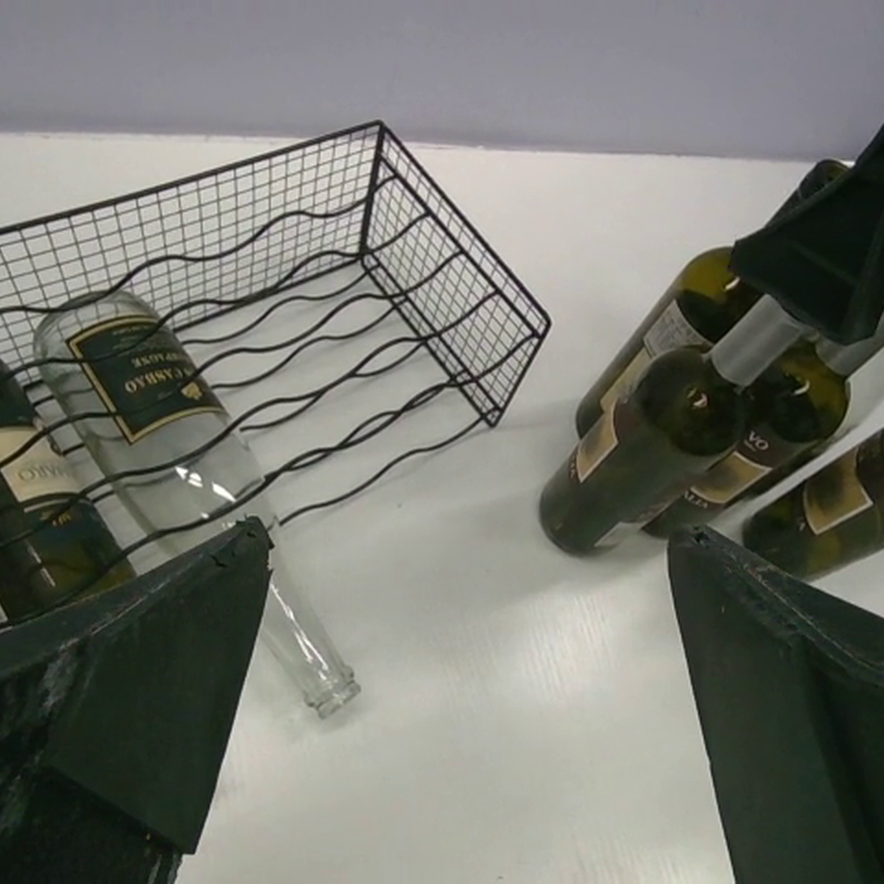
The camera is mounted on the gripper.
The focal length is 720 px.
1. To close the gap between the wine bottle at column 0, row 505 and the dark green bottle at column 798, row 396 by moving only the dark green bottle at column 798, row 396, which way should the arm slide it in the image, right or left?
left
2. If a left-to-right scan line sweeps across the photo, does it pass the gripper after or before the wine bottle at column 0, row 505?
after
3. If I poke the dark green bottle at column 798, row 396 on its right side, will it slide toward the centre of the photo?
yes
